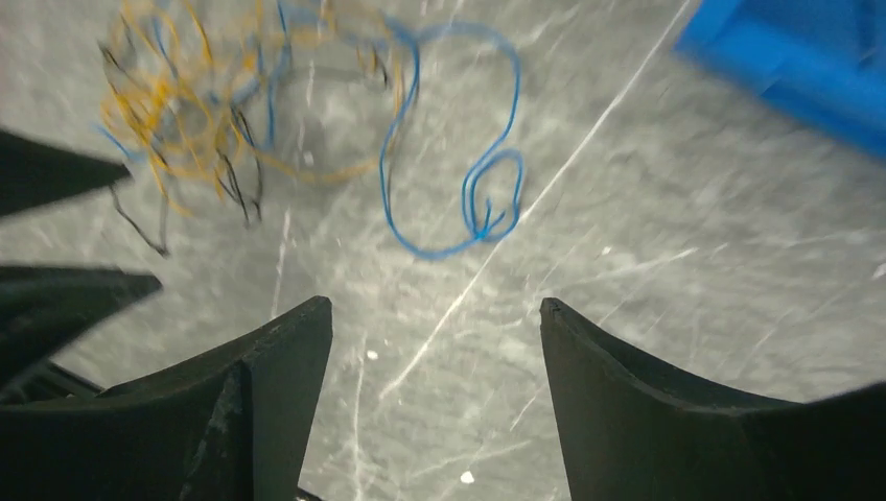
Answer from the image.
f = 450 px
Q1. What distance along the pointing axis separates the jaws from the blue bin @ (x=792, y=47)?
[a] 1.0 inches
[b] 1.8 inches
[c] 3.5 inches
[d] 0.5 inches
A1. c

Q2. Work out how far left or right the blue bin @ (x=792, y=47) is from the claw.
[a] 5.4 inches right
[b] 5.4 inches left
A2. a

